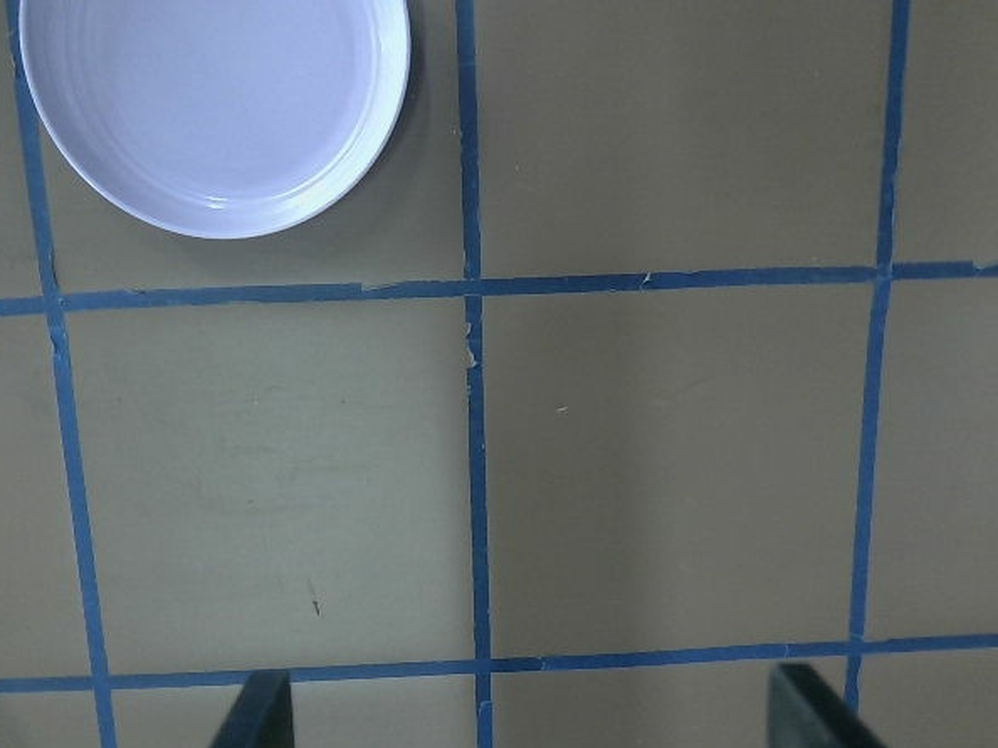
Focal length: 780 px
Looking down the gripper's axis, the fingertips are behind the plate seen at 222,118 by 0.29 m.
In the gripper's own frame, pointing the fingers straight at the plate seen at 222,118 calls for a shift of 0.15 m left and 0.18 m up.
